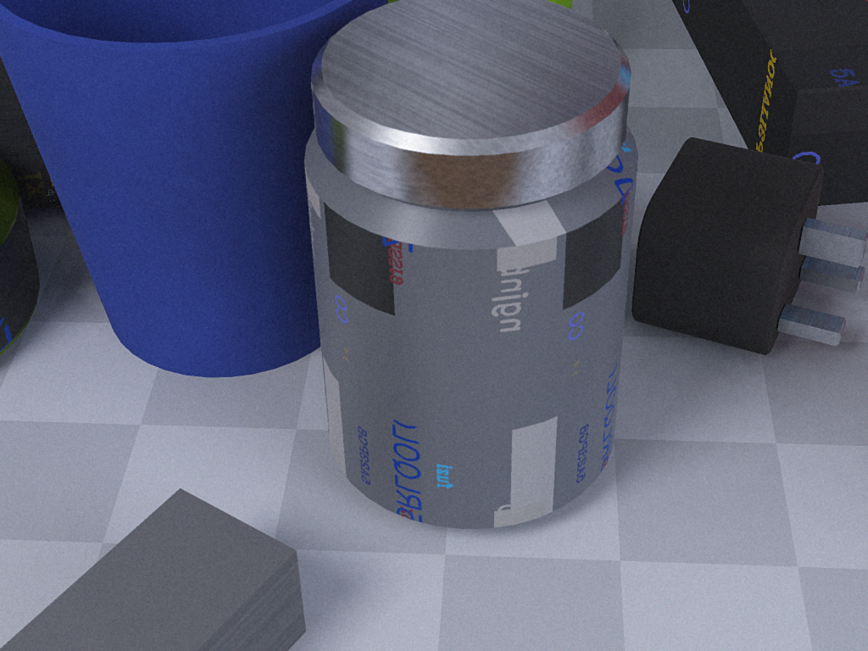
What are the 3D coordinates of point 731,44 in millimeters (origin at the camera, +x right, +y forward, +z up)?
(89, 427, 84)

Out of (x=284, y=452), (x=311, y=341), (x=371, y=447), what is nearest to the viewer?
(x=371, y=447)

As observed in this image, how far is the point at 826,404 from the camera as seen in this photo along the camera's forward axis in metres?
0.336

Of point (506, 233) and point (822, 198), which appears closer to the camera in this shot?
point (506, 233)

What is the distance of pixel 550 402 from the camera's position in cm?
28.2

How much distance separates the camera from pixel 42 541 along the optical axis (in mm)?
307

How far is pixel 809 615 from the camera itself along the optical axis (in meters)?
0.288

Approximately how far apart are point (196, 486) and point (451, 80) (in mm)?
115

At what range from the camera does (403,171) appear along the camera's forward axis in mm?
249

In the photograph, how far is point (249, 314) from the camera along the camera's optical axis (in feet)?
1.091

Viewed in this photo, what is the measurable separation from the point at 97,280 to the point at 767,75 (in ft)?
0.624

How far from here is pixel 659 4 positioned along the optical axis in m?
0.492

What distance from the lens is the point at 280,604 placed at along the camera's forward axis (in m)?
0.274

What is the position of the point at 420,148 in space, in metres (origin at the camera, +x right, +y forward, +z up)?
(-0.002, 0.245, 0.030)

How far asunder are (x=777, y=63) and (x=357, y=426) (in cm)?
16.9

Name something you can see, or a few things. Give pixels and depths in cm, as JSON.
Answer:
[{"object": "jar", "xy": [471, 253], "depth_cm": 25.4}]

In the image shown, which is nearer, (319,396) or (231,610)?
(231,610)

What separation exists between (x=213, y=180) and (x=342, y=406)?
0.179ft
